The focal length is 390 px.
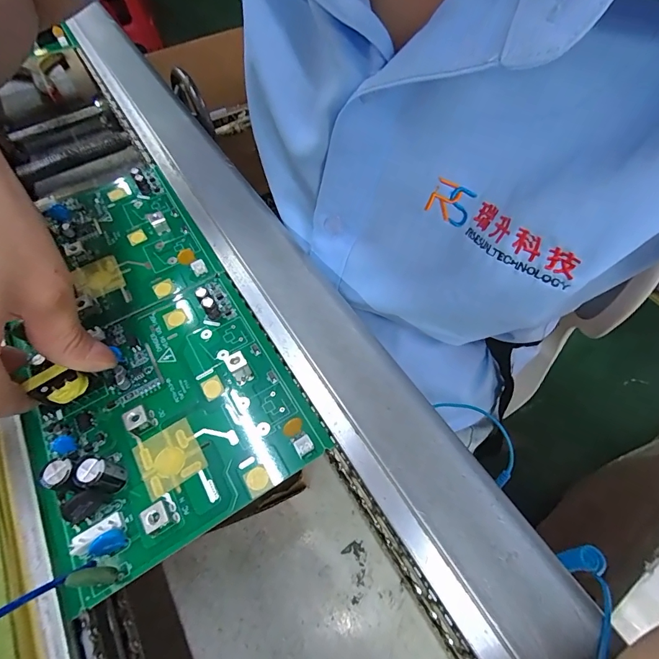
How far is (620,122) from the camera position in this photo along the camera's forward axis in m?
0.13

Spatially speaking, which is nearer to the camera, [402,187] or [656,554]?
[402,187]

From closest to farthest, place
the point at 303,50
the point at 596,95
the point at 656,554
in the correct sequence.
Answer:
1. the point at 596,95
2. the point at 303,50
3. the point at 656,554

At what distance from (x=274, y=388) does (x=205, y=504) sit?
2.44 inches

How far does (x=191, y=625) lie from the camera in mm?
238

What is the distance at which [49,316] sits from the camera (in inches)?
6.46

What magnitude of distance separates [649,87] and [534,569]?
0.17m

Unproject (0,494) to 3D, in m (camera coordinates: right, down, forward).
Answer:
(-0.141, 0.071, 0.172)

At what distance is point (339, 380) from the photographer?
195mm

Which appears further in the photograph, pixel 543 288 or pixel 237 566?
pixel 237 566

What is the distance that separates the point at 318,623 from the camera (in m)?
0.24

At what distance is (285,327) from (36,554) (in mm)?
144

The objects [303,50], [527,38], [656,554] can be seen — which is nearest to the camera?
[527,38]

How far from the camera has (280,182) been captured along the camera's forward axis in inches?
9.81

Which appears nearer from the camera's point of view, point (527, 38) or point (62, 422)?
point (527, 38)

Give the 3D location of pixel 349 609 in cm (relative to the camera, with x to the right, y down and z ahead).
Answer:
(1.2, 16.9, 24.0)

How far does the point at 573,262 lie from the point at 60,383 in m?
0.23

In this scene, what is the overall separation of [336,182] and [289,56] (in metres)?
0.06

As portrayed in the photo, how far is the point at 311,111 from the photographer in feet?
0.62

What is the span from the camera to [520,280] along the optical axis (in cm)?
16.2

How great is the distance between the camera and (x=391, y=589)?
0.24 meters

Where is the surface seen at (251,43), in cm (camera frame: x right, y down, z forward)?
(-4.0, -14.8, 20.1)

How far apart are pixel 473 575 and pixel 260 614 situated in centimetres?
15.4
